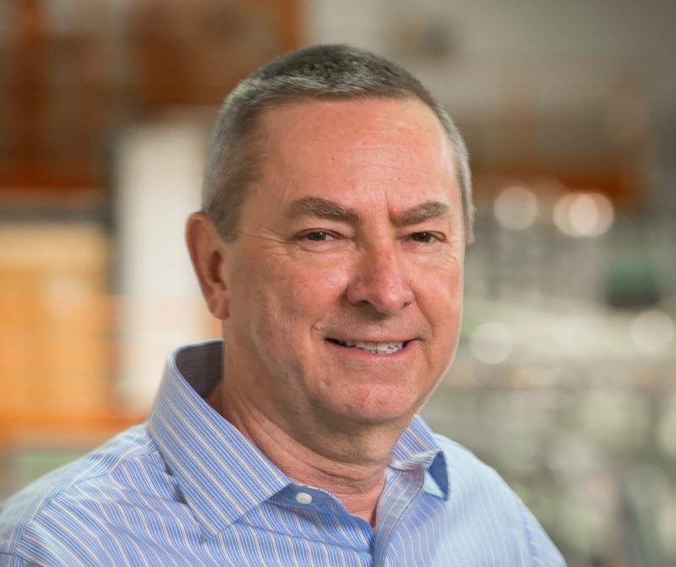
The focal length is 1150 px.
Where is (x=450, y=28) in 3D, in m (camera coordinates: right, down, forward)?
(1.35, -3.04, 13.70)

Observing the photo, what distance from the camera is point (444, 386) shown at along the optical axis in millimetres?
4961

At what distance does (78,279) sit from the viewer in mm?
11148

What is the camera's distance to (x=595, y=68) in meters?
13.3

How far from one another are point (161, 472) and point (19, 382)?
8.76m

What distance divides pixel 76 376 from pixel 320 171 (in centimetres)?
846

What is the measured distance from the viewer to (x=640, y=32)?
1409 cm

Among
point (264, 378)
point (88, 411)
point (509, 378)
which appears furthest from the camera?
point (88, 411)

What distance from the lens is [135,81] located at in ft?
39.0

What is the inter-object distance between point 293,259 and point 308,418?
7.8 inches

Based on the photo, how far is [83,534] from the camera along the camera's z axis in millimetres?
1282

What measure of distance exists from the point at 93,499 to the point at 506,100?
12.6 m

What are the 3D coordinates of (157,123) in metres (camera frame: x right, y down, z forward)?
(-1.77, -1.57, 11.30)

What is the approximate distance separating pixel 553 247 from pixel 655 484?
183 inches

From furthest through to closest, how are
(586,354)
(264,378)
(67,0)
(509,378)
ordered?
(67,0)
(586,354)
(509,378)
(264,378)

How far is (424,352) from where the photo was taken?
1439mm

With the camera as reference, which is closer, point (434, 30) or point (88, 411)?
point (88, 411)

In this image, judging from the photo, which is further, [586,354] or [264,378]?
[586,354]

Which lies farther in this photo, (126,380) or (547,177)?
(547,177)

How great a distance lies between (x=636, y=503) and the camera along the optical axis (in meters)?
3.54

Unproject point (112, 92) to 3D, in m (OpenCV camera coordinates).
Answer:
(-2.32, -1.97, 11.86)

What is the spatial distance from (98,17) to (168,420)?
36.9 ft

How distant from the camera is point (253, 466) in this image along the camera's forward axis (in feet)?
4.67
